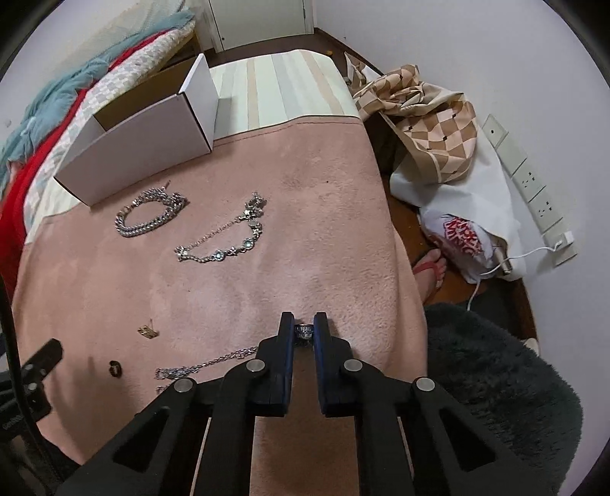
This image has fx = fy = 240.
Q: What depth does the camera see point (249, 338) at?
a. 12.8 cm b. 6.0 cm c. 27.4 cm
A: a
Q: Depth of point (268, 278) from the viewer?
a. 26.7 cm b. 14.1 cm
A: b
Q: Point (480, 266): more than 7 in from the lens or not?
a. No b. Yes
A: b
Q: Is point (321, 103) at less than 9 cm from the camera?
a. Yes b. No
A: b
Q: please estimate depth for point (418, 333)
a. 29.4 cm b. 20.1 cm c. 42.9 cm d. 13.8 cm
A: d
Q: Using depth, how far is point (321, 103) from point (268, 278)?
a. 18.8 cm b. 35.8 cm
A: a
